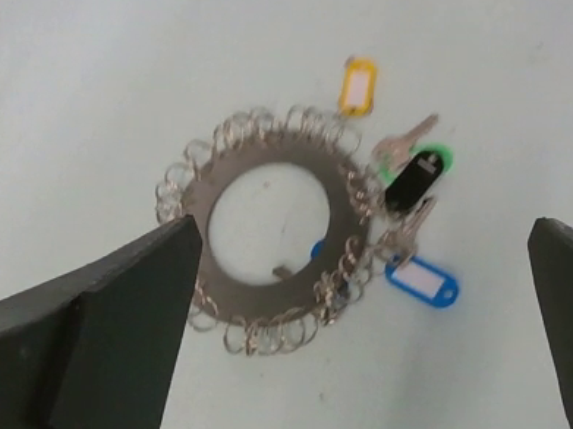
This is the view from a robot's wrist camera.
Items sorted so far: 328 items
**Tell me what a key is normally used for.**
A key is normally used to open or close a lock.

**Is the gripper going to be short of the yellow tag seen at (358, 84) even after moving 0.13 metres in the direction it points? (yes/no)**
yes

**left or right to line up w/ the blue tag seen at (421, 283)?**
right

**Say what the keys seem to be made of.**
The keys seem to be made of metal.

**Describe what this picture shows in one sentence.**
A flat grey ring with many small metal rings around it lies on a pale surface beside some keys and colourful tags, with dark gripper fingers at the edges of the view.

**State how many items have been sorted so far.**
328 items

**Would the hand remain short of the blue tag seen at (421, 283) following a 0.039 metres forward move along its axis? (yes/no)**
yes

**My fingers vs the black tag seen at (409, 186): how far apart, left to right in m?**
0.028 metres to the right

